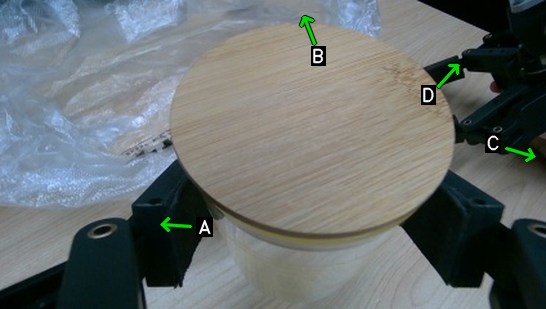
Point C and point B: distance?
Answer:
0.295 m
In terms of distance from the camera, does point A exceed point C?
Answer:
No
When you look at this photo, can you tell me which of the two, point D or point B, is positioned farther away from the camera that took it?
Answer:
Point B
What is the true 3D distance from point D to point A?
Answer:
0.315 m
